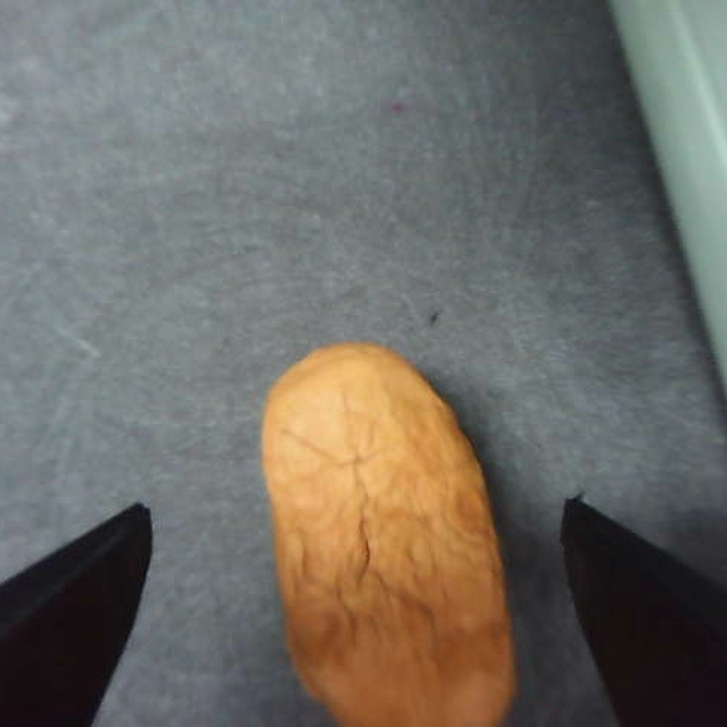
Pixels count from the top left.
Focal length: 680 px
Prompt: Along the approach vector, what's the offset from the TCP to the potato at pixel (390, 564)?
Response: 1.1 centimetres

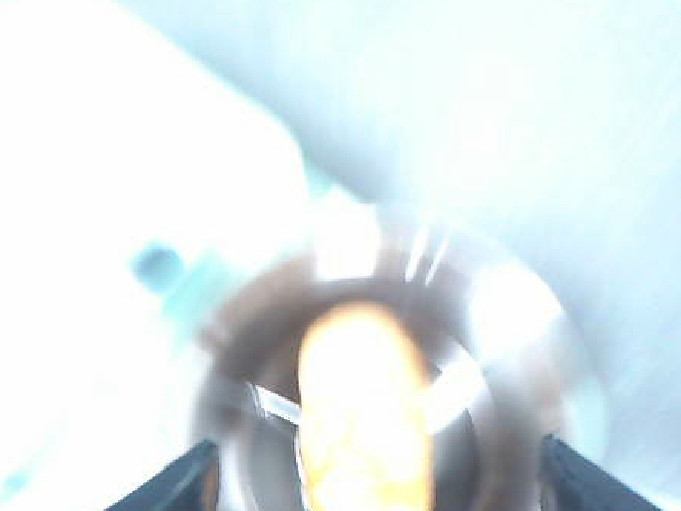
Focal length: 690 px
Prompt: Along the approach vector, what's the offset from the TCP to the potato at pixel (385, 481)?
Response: 8.7 centimetres

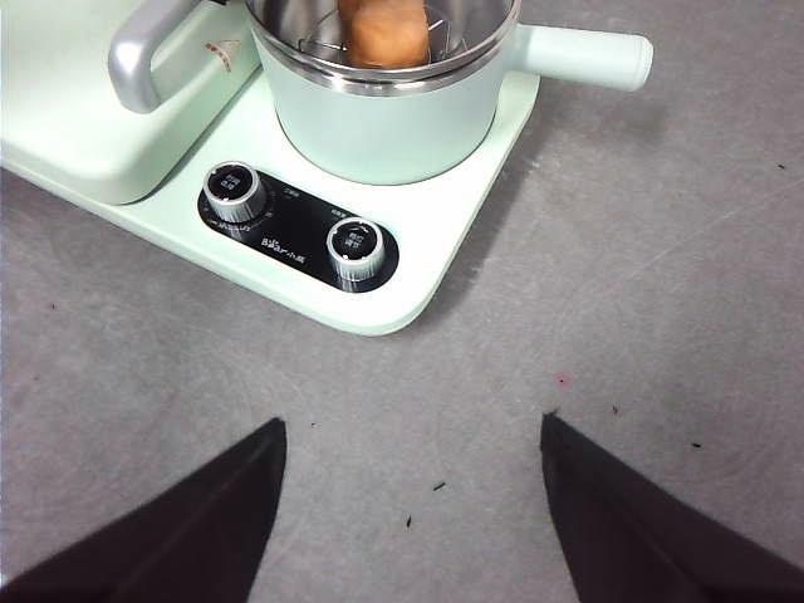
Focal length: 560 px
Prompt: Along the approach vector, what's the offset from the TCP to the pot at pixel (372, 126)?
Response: 22.6 centimetres

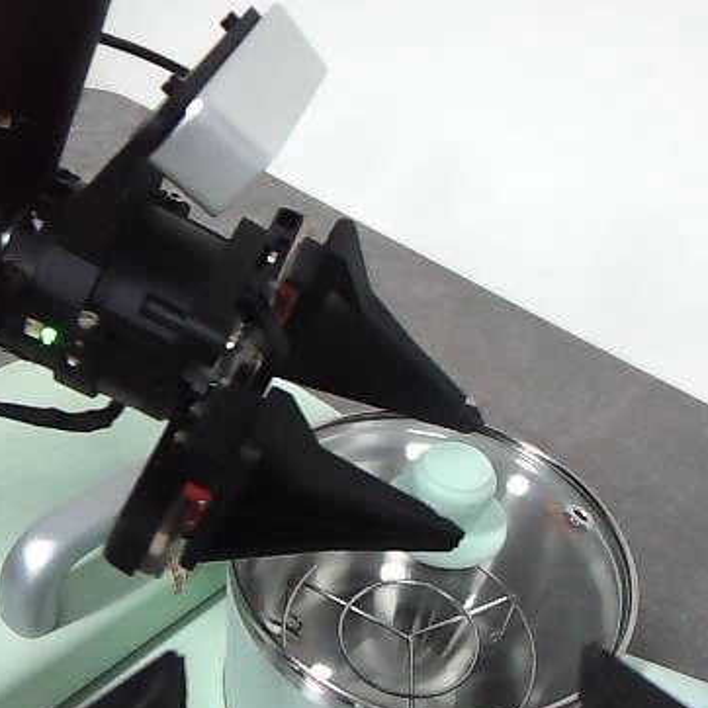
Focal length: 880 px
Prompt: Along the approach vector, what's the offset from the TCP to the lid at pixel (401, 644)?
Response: 22.4 centimetres

